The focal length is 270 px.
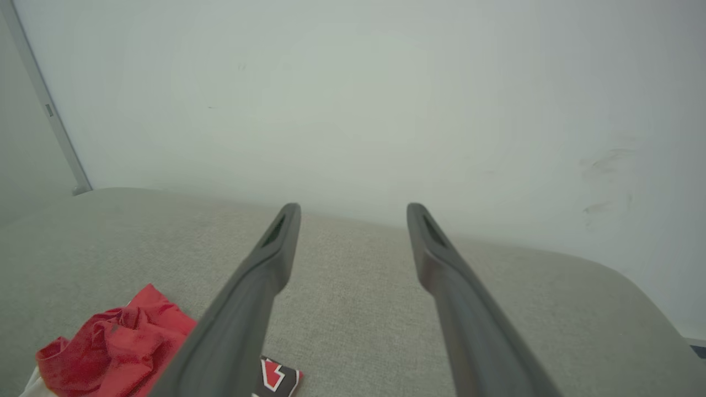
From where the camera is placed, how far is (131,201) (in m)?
0.551

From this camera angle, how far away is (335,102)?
1.859 ft

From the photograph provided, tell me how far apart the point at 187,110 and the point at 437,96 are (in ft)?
1.983

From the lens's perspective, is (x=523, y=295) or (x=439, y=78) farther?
(x=439, y=78)

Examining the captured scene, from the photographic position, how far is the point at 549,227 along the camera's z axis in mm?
554

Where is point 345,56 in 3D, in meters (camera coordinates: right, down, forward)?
(-0.012, -0.267, 0.524)

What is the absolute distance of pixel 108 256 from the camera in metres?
0.387

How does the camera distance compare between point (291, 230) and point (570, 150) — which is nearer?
point (291, 230)

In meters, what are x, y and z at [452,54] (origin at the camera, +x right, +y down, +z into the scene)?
(0.180, -0.247, 0.473)

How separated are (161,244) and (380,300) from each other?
1.132ft

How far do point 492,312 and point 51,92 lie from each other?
127.2 cm

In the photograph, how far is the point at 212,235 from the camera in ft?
1.438

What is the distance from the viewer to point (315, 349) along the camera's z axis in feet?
0.878

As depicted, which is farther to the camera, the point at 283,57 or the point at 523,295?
the point at 283,57

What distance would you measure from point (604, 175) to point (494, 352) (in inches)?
24.41

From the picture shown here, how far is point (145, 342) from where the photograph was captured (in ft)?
0.721

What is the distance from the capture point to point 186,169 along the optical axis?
2.516ft

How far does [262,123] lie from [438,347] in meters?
0.570

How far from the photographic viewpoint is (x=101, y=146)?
836mm

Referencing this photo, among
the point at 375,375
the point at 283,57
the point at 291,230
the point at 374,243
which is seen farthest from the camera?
the point at 283,57

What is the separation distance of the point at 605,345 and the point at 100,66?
1.165 m

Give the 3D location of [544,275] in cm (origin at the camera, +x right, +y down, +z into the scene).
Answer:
(27.7, 11.8, 37.7)

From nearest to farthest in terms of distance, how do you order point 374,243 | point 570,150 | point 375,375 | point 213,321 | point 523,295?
point 213,321 → point 375,375 → point 523,295 → point 374,243 → point 570,150
